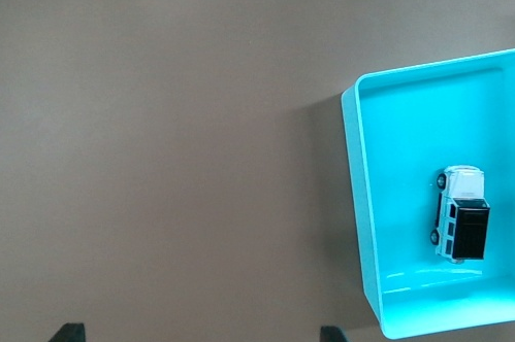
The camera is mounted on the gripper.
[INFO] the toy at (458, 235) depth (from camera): 0.518 metres
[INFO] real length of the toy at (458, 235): 0.133 metres
